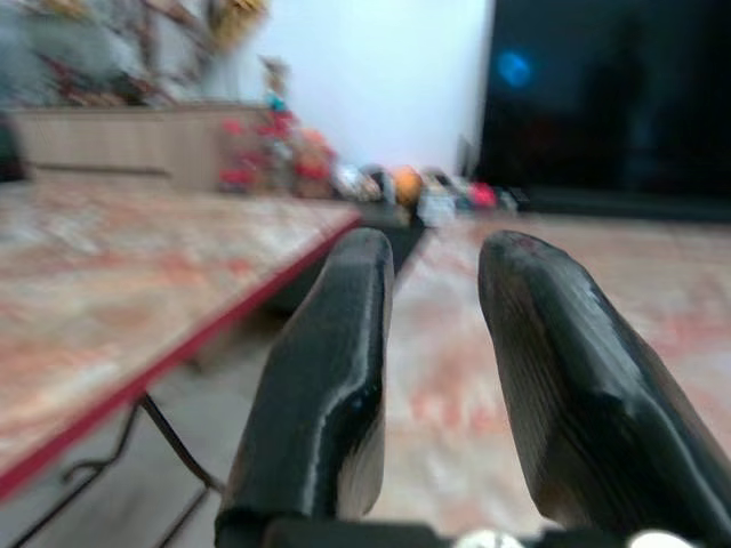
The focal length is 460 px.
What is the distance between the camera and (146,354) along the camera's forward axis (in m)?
0.386

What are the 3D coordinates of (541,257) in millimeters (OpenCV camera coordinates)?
(30, -2, 78)

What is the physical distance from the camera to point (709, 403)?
11.90 inches

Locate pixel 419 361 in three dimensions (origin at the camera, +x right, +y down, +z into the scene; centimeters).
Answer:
(4.4, 7.4, 35.8)

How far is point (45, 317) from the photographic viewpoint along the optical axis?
0.454 metres

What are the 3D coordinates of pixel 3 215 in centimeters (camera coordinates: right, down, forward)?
(-73.4, -10.6, 93.5)

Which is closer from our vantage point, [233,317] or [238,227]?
[233,317]

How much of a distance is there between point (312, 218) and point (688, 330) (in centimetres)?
64.4

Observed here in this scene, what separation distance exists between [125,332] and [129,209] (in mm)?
639

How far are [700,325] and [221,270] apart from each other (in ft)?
1.732

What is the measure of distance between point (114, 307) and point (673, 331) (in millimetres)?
545

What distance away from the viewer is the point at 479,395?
31.3cm

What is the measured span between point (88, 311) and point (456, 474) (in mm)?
406

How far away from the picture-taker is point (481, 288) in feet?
0.331

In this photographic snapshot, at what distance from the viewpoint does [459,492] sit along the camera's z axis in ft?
0.762

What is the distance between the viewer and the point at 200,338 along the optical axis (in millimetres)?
429

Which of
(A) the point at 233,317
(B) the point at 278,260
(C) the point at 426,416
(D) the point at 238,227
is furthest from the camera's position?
(D) the point at 238,227

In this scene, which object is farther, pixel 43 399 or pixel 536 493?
pixel 43 399

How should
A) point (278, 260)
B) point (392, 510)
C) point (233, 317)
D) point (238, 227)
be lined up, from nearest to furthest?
1. point (392, 510)
2. point (233, 317)
3. point (278, 260)
4. point (238, 227)

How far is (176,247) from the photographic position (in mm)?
695

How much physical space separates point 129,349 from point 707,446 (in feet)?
1.354

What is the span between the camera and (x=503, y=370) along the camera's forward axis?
85mm

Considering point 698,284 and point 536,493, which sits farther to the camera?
point 698,284
